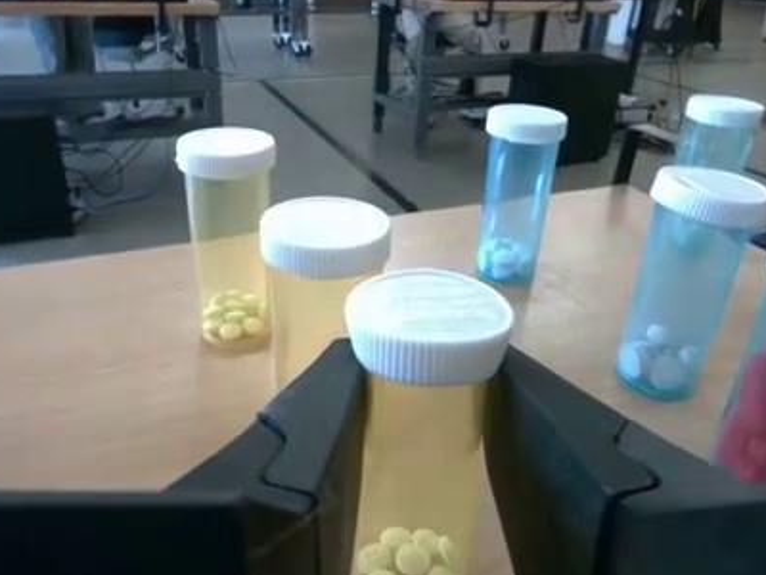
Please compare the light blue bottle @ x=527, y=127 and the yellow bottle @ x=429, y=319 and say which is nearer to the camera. The yellow bottle
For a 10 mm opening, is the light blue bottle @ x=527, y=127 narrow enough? No
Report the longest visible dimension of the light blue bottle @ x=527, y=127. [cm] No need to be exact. 7 cm
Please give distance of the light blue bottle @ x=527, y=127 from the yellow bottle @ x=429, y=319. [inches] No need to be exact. 5 in
